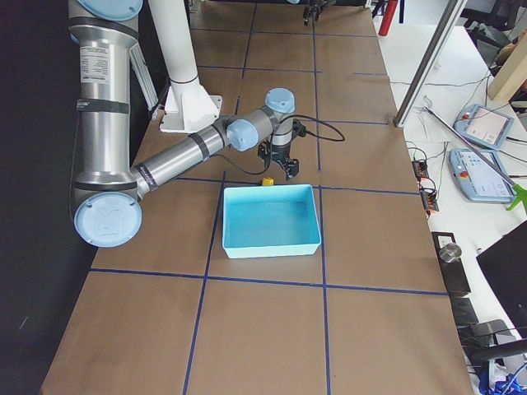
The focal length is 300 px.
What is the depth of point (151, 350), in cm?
89.7
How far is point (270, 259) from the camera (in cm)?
105.9
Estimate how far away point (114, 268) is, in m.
1.041
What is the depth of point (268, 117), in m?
0.777
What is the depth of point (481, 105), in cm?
168.8
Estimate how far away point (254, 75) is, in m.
1.687
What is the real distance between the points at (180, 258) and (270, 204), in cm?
38.7
